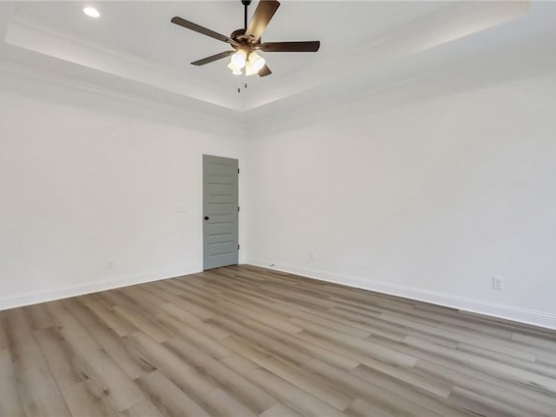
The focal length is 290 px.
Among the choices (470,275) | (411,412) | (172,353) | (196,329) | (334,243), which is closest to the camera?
(411,412)

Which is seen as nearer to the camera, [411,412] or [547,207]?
[411,412]

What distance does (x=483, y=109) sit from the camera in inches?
134

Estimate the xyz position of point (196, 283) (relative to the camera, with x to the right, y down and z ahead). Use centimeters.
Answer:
(-132, 120, 460)

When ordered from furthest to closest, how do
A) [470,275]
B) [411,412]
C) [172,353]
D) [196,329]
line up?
[470,275], [196,329], [172,353], [411,412]

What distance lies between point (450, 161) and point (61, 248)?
5.17 metres

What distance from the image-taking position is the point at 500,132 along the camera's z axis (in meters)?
3.30

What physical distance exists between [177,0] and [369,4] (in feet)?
6.34

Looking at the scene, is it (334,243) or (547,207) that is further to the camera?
(334,243)

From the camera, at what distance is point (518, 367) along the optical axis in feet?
7.59

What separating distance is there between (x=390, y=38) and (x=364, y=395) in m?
3.68

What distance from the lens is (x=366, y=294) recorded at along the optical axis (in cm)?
413

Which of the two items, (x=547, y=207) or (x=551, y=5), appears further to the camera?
(x=547, y=207)

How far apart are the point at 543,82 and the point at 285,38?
9.25ft

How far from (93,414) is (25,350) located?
4.29ft

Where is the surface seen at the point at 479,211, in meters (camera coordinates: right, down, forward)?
(2.33, 0.04, 3.43)

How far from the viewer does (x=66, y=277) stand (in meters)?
3.85

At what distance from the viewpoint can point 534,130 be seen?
123 inches

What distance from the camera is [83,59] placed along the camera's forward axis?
3529 mm

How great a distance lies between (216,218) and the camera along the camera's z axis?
18.5 feet

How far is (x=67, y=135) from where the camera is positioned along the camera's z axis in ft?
12.7

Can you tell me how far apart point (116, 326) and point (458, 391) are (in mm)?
3037

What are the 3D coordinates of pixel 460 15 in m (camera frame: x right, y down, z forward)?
(1.84, -1.95, 2.99)
